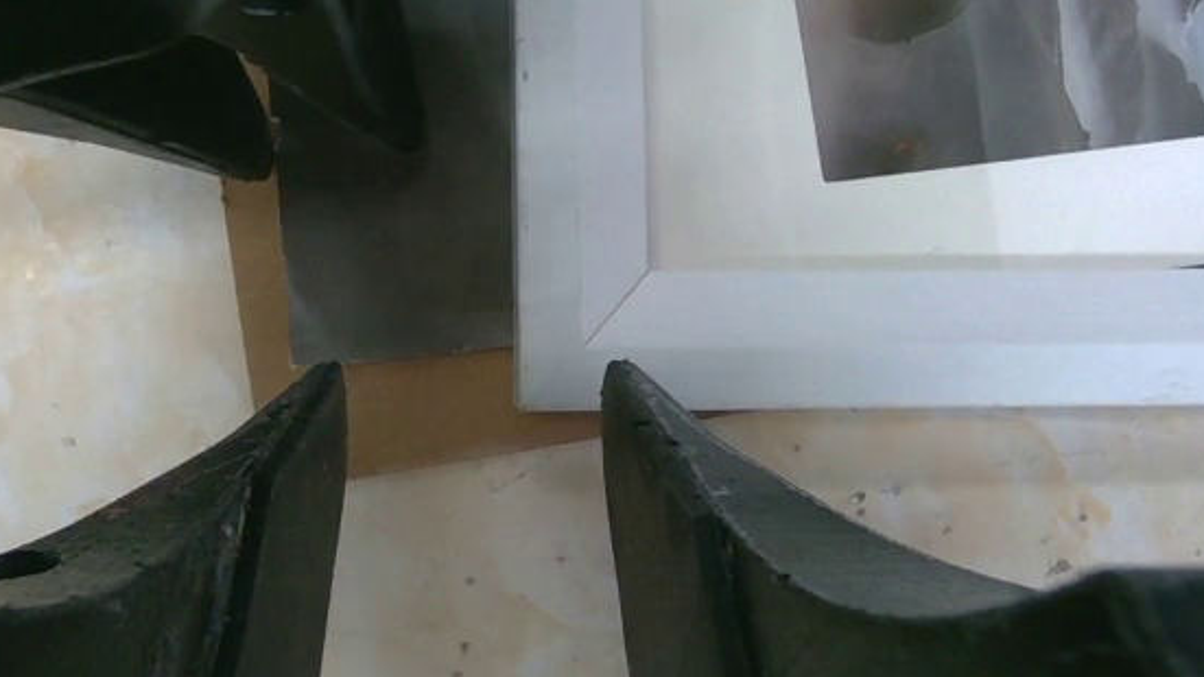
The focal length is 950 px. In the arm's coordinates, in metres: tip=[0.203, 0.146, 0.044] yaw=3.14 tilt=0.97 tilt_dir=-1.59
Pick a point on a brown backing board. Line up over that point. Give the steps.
Brown backing board: pixel (446, 402)
Spot straight below the gripper: (472, 390)
Offset right in the picture ≈ -0.005 m
Offset up in the picture ≈ -0.002 m
Picture right, in the arm's axes = (cos(yaw), sin(yaw)) = (cos(3.14), sin(3.14)) = (-1.000, 0.002)
Picture up, in the arm's axes = (-sin(yaw), cos(yaw)) = (-0.002, -1.000)
Move = offset right · picture right + offset up · picture up = -0.005 · (-1.000, 0.002) + (-0.002) · (-0.002, -1.000) = (0.005, 0.002) m
New position = tip + move = (0.203, 0.146) + (0.005, 0.002) = (0.208, 0.148) m
Length of the move = √(0.005² + 0.002²) = 0.005 m
Lined up already (within 0.02 m)? 0.005 < 0.02, so yes
